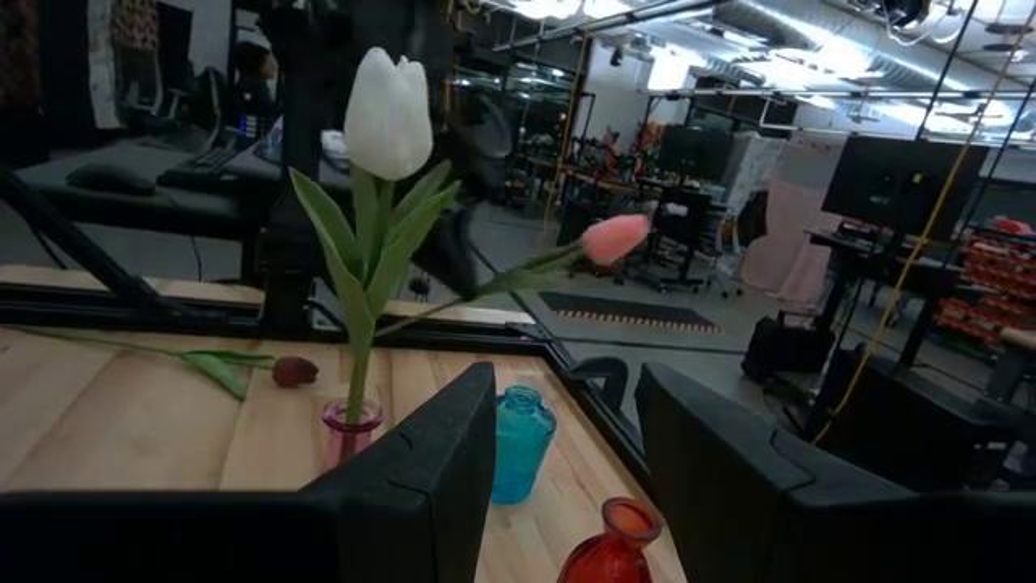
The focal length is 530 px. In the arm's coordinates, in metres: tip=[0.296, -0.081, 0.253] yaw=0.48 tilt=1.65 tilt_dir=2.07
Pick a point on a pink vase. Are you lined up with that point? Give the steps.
Pink vase: at (350, 434)
Where the gripper would land, going straight down: below the image
Error right in the image ≈ -0.082 m
Error up in the image ≈ 0.159 m
Image right, in the arm's axes = (cos(yaw), sin(yaw)) = (cos(0.48), sin(0.48)) = (0.887, 0.462)
Image up, in the arm's axes = (-sin(yaw), cos(yaw)) = (-0.462, 0.887)
Move = error right * image right + error up * image up = -0.082 * (0.887, 0.462) + 0.159 * (-0.462, 0.887) = (-0.146, 0.103) m
New position = tip + move = (0.296, -0.081) + (-0.146, 0.103) = (0.150, 0.022) m
Length of the move = sqrt((-0.146)^2 + 0.103^2) = 0.179 m
Lined up (within 0.02 m)? 0.179 >= 0.02, so no
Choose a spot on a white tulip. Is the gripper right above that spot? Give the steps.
White tulip: at (386, 114)
Where the gripper would land, going straight down: below the image
Error right in the image ≈ -0.076 m
Error up in the image ≈ 0.121 m
Image right, in the arm's axes = (cos(yaw), sin(yaw)) = (cos(0.48), sin(0.48)) = (0.887, 0.462)
Image up, in the arm's axes = (-sin(yaw), cos(yaw)) = (-0.462, 0.887)
Move = error right * image right + error up * image up = -0.076 * (0.887, 0.462) + 0.121 * (-0.462, 0.887) = (-0.123, 0.072) m
New position = tip + move = (0.296, -0.081) + (-0.123, 0.072) = (0.173, -0.009) m
Length of the move = sqrt((-0.123)^2 + 0.072^2) = 0.143 m
Lined up (within 0.02 m)? 0.143 >= 0.02, so no
